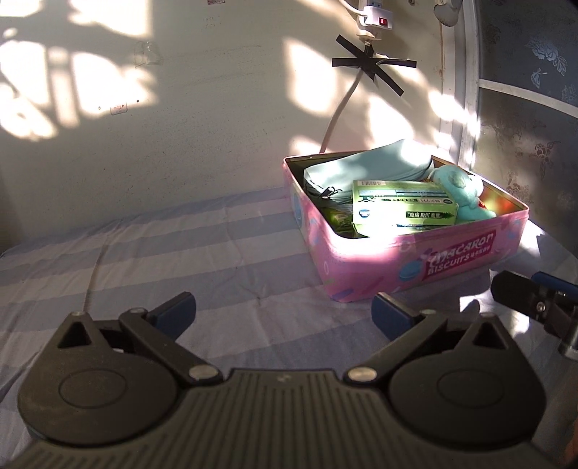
Prompt: Which has the larger depth value, pixel (x=108, y=70) or the pink tin @ (x=415, y=260)? Reply in plain English.
Response: In this photo, of pixel (x=108, y=70) and the pink tin @ (x=415, y=260), the more distant one is pixel (x=108, y=70).

Prompt: Looking at this photo, is pixel (x=303, y=111) farther from the camera than pixel (x=138, y=325)?
Response: yes

Prompt: Please verify whether the lens is less than 14 centimeters from pixel (x=216, y=16).
Response: no

Prompt: Need the farther of pixel (x=508, y=229) and pixel (x=129, y=113) from the camera. Reply in plain English.
Response: Of pixel (x=508, y=229) and pixel (x=129, y=113), the more distant from the viewpoint is pixel (x=129, y=113).

Prompt: Quick sanity check: pixel (x=164, y=359) more than 5 centimeters out from the camera?
Response: yes

Prompt: What is the distance between pixel (x=508, y=229) and pixel (x=138, y=325), measured point to point? I need it in cm. Round it. Reply in plain English.
Response: The real-world distance between pixel (x=508, y=229) and pixel (x=138, y=325) is approximately 38 centimeters.

Prompt: What is the true 3D distance from pixel (x=303, y=111) to the pink tin @ (x=415, y=260)? I need it in cm. Round it. Reply in plain English.
Response: From pixel (x=303, y=111) to the pink tin @ (x=415, y=260) it is 38 centimeters.

